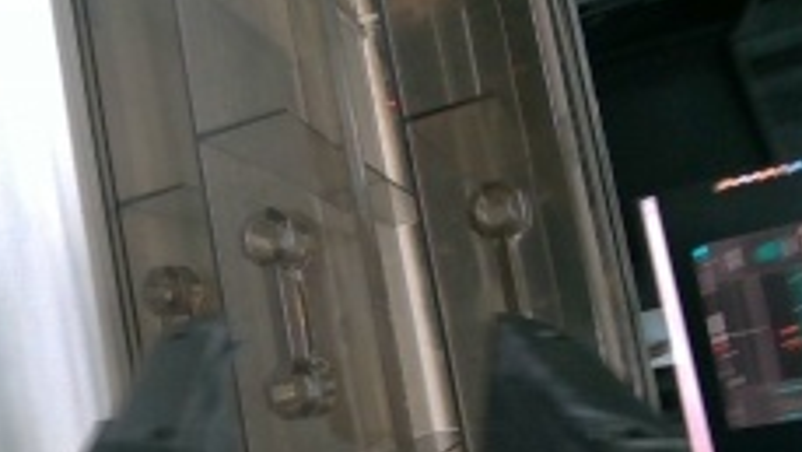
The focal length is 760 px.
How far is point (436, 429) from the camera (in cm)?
13.4
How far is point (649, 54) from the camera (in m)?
1.835
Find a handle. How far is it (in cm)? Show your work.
Location: (281, 247)
Edges: (273, 207), (307, 415)
Size in the image = √((307 - 273)² + (415 - 207)²) = 211 px
Real size ≈ 3.9 cm
Depth = focal length · real size / size in the image = 760 · 3.9 / 211 = 14.0 cm
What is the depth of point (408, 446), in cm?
13.4
